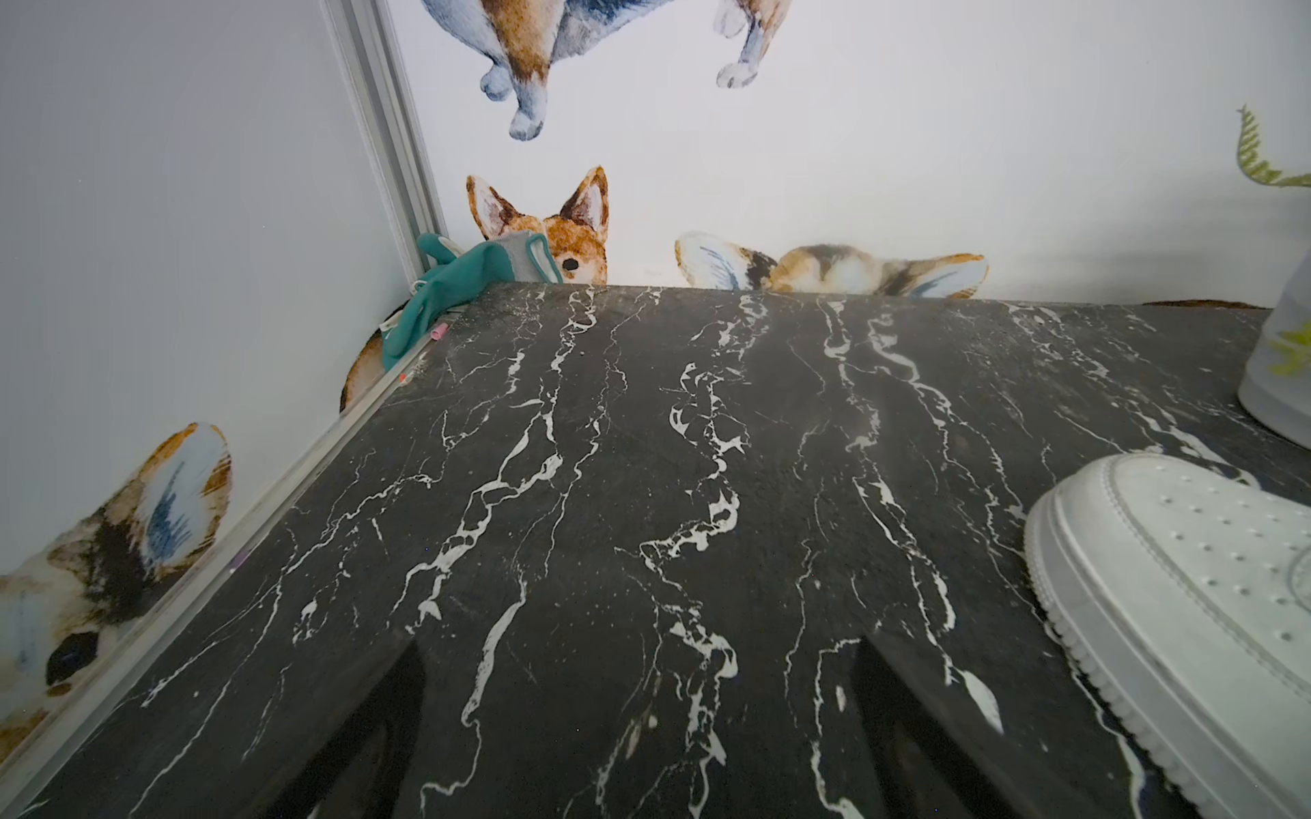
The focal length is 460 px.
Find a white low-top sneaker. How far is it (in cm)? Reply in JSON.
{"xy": [1167, 555], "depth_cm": 17.4}
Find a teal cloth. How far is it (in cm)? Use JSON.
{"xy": [457, 280], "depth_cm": 43.4}
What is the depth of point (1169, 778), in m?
0.157
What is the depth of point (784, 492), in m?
0.256
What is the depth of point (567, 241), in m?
0.468
